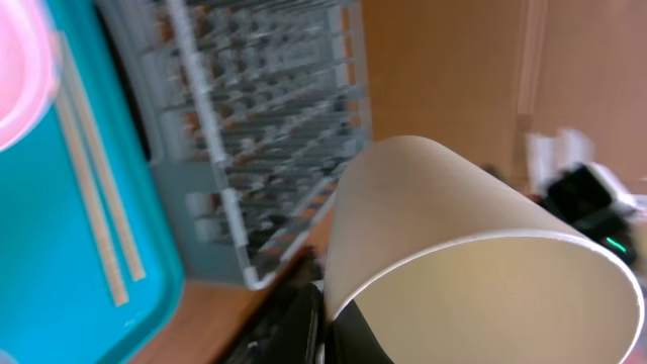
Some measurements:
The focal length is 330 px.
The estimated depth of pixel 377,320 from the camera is 12.4 cm.
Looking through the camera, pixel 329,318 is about 7.3 cm away.
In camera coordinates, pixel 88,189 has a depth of 29.5 cm.
